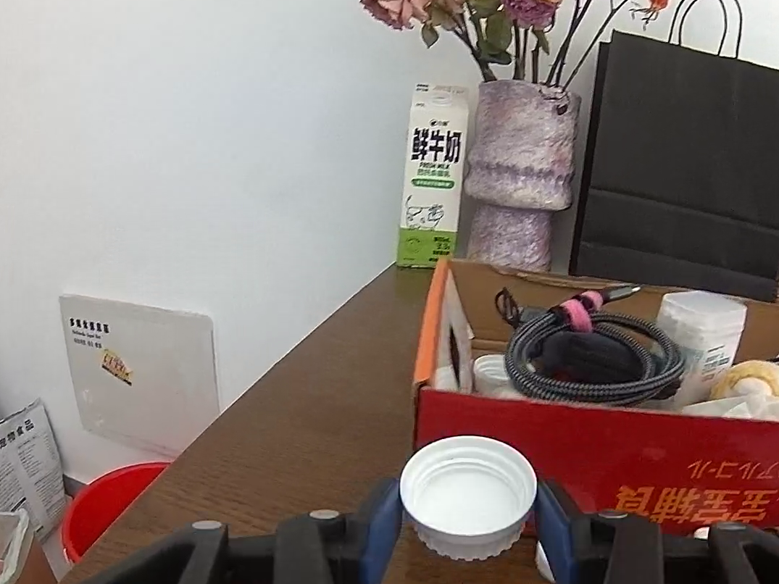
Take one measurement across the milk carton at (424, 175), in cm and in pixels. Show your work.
Real size ≈ 7.0 cm
Opposite edges: (405, 173), (461, 179)
Size in pixels = √((461 - 405)² + (179 - 173)²) = 56 px
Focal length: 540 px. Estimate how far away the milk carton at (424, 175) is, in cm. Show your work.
Depth = focal length × real size / size in pixels = 540 × 7.0 / 56 = 67.5 cm
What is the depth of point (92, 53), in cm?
71.2
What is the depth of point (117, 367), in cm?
94.5
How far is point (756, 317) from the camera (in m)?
0.432
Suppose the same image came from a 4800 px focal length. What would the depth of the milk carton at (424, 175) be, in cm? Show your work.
Depth = focal length × real size / size in pixels = 4800 × 7.0 / 56 = 600.0 cm
